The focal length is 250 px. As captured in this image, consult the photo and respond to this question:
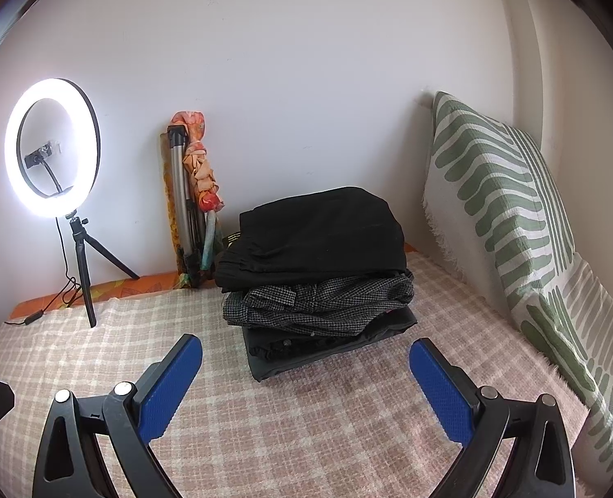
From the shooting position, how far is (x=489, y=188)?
0.414 m

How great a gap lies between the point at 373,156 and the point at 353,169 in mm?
62

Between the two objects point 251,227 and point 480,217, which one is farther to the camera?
point 480,217

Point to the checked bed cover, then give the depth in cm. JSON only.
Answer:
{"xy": [302, 429], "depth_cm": 22.3}

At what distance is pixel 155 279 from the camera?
478mm

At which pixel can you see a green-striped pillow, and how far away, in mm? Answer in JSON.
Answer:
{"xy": [506, 208], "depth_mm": 388}

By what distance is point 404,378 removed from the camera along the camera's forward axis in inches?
11.06

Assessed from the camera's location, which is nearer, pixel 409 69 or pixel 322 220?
pixel 322 220

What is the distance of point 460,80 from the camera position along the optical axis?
502 millimetres

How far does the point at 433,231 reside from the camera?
548 mm

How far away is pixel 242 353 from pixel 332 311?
14.8 centimetres

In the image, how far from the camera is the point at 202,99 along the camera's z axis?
0.373 m

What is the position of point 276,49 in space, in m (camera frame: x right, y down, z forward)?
(-0.055, -0.384, 0.366)

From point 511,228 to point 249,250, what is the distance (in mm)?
489

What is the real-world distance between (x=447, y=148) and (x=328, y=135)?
0.281m

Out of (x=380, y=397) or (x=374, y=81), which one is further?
(x=374, y=81)

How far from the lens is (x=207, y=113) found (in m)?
0.390

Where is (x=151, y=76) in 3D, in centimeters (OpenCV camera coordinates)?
(-28.2, -32.2, 31.3)

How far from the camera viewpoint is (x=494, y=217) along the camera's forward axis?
1.356 feet
